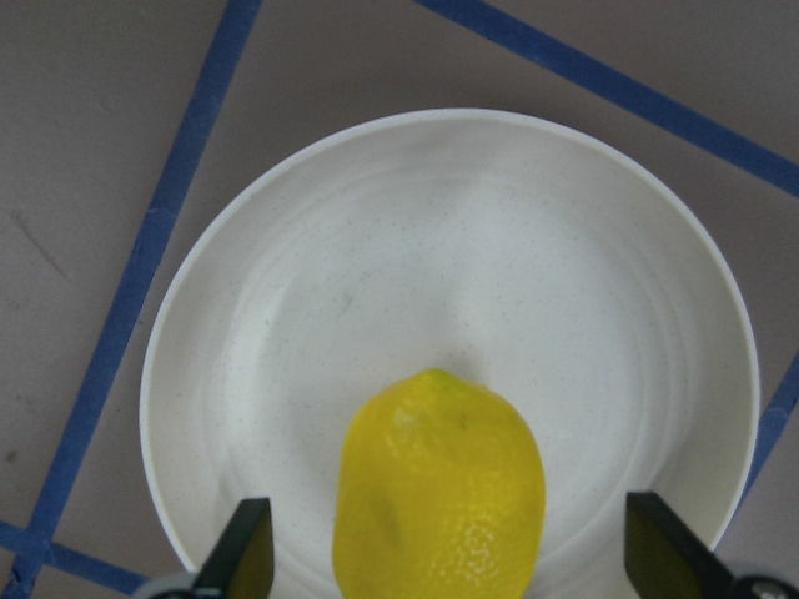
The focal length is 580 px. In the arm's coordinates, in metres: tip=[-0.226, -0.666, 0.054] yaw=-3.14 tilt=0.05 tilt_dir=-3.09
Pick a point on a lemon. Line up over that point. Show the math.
Lemon: pixel (440, 499)
Going straight down, the gripper lands at: (444, 508)
Error right in the picture ≈ -0.003 m
Error up in the picture ≈ 0.008 m
Picture right, in the arm's axes = (cos(yaw), sin(yaw)) = (cos(-3.14), sin(-3.14)) = (-1.000, -0.002)
Picture up, in the arm's axes = (-sin(yaw), cos(yaw)) = (0.002, -1.000)
Move = error right × picture right + error up × picture up = -0.003 × (-1.000, -0.002) + 0.008 × (0.002, -1.000) = (0.003, -0.008) m
Target = tip + move = (-0.226, -0.666) + (0.003, -0.008) = (-0.223, -0.674) m
Distance to move = √(0.003² + (-0.008)²) = 0.009 m
Lined up before the move (within 0.02 m)? 0.009 < 0.02, so yes
